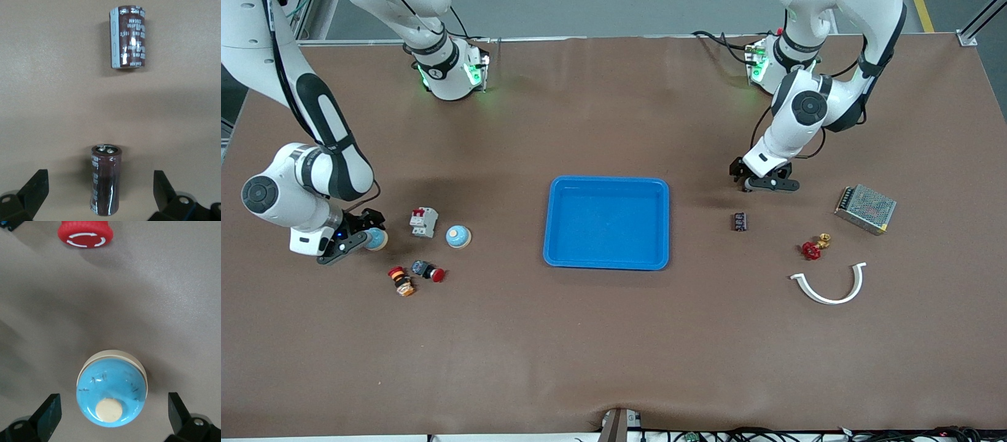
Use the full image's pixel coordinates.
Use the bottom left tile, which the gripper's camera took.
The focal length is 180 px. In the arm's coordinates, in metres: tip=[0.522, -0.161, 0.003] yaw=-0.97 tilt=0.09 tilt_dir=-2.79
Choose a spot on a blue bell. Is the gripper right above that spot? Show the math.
Blue bell: pixel (111, 397)
Where the gripper would land: (114, 395)
Error right in the image ≈ 0.001 m
Error up in the image ≈ 0.015 m
Image right, in the arm's axes = (cos(yaw), sin(yaw)) = (cos(-0.97), sin(-0.97)) = (0.565, -0.825)
Image up, in the arm's axes = (-sin(yaw), cos(yaw)) = (0.825, 0.565)
Move = error right · image right + error up · image up = 0.001 · (0.565, -0.825) + 0.015 · (0.825, 0.565) = (0.013, 0.008) m
New position = tip + move = (0.522, -0.161) + (0.013, 0.008) = (0.535, -0.153) m
Length of the move = √(0.013² + 0.008²) = 0.015 m
Lined up (within 0.02 m)? 0.015 < 0.02, so yes
